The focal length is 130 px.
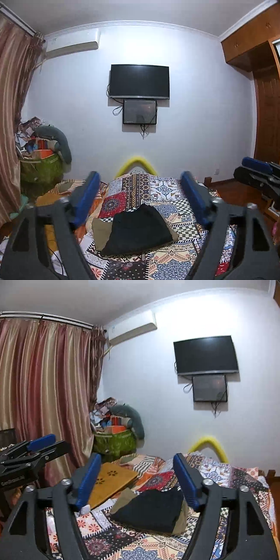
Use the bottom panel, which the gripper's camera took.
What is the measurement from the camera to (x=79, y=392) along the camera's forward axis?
5.809 feet

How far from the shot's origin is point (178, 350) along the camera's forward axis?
1.400 m

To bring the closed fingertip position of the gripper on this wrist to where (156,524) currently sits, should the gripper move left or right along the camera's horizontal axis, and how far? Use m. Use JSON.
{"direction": "right", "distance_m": 0.058}

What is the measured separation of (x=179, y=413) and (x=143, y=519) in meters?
1.376

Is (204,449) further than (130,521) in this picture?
Yes

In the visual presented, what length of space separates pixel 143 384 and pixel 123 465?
115.7 cm

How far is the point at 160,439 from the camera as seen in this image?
1.782 m

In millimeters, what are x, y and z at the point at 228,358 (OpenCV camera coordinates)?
(951, -665, 1077)

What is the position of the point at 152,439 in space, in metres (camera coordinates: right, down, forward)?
(0.175, 0.274, 1.860)

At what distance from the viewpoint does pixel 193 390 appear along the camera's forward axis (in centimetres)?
138.9

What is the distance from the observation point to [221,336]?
1.060m

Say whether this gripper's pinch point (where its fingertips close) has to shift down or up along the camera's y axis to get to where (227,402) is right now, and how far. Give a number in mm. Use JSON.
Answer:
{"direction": "up", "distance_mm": 238}

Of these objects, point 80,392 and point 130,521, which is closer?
point 130,521

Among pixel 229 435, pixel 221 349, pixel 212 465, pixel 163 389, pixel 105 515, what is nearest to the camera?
pixel 105 515

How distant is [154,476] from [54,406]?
144.8cm

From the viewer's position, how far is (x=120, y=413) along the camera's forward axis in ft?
6.125

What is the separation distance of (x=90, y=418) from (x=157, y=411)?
0.997 metres

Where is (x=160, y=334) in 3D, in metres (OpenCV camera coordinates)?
(0.290, -1.164, 1.536)

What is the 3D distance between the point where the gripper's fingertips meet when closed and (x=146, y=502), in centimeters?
44.2

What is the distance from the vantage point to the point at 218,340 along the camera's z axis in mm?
1096

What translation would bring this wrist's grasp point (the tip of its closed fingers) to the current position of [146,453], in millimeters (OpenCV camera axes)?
(102, 468, 1821)

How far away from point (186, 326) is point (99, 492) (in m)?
1.927

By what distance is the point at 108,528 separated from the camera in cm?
37.7

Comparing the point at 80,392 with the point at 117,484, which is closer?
the point at 117,484

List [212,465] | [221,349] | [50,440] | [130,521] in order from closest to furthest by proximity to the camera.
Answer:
[50,440] → [130,521] → [212,465] → [221,349]

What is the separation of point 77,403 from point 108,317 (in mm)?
1586

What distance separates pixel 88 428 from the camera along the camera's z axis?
182.8 cm
